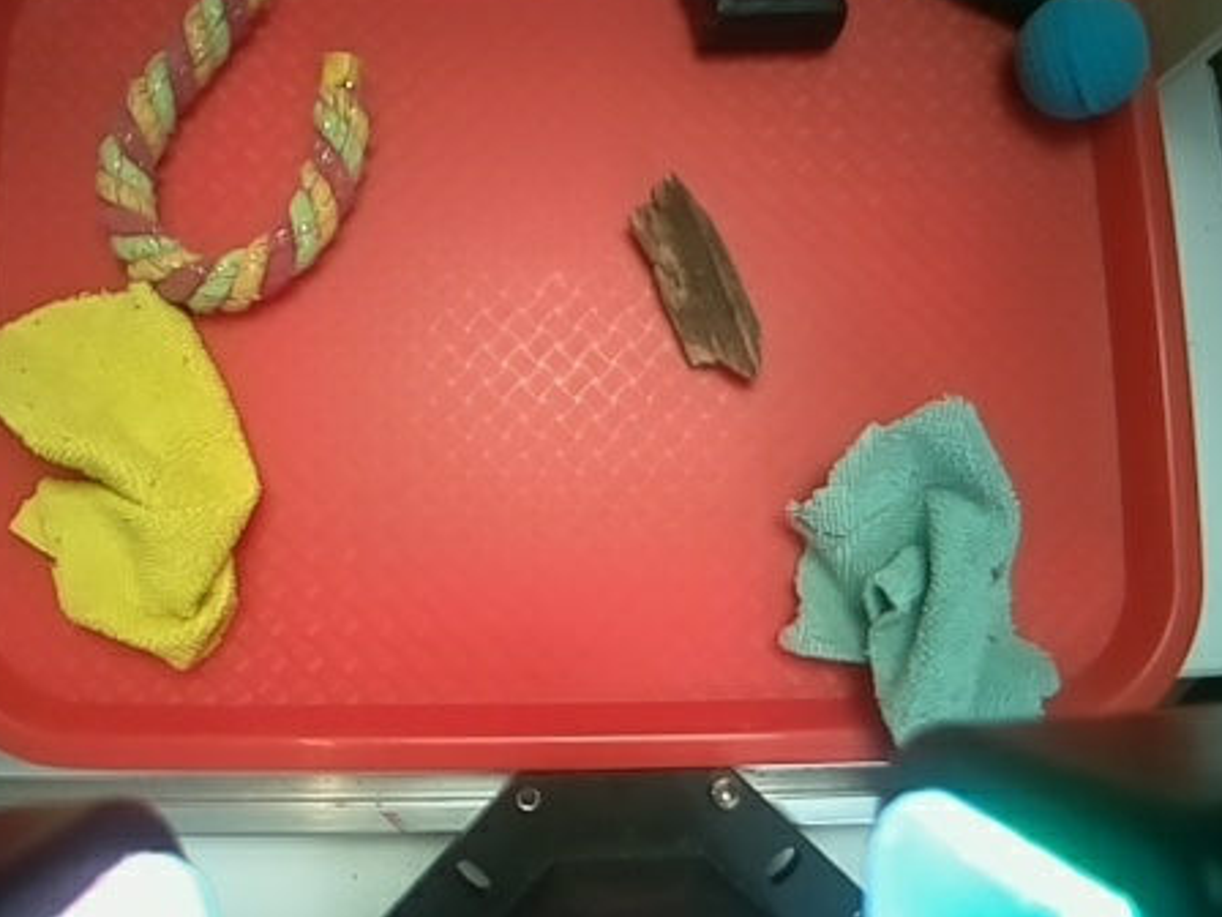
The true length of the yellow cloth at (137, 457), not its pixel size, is 12cm.
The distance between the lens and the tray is 28cm.
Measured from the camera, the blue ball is 27cm away.
